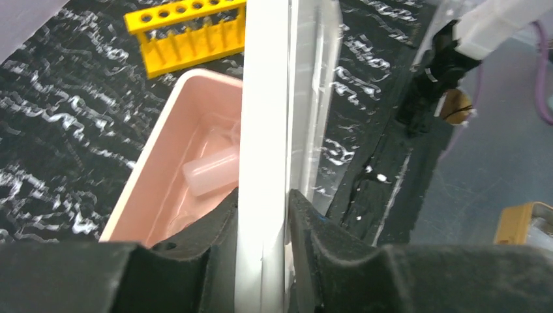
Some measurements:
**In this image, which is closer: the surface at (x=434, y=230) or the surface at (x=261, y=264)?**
the surface at (x=261, y=264)

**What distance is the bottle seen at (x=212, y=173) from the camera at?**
18 in

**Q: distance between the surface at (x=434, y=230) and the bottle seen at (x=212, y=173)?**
16 in

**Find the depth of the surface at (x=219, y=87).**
16 in

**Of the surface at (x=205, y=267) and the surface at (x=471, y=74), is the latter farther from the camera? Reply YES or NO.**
YES

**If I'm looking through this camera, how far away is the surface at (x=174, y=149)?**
17 in

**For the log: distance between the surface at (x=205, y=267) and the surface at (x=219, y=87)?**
15 in

